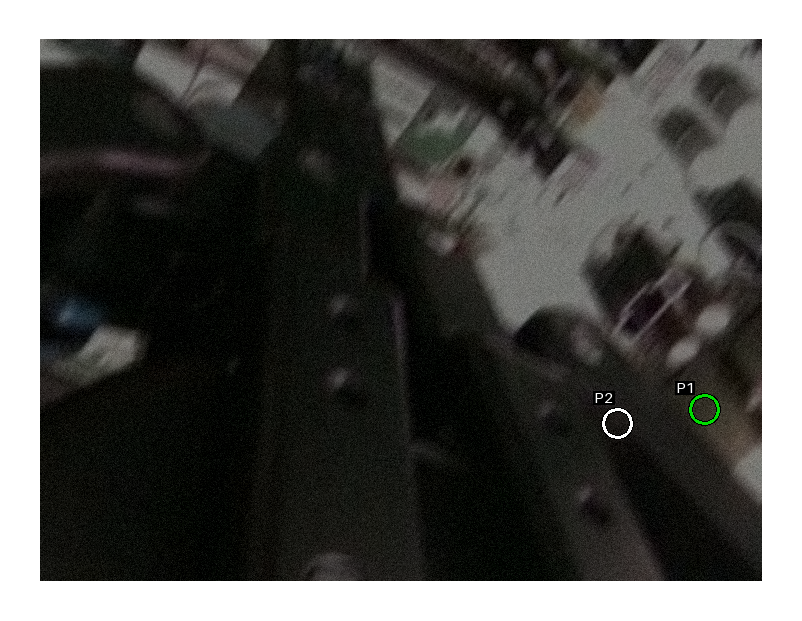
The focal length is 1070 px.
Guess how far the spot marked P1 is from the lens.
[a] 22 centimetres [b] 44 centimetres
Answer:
[a]
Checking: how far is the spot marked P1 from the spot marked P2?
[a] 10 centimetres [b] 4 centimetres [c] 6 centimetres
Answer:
[a]
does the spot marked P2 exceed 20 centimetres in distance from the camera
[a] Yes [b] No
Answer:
[b]
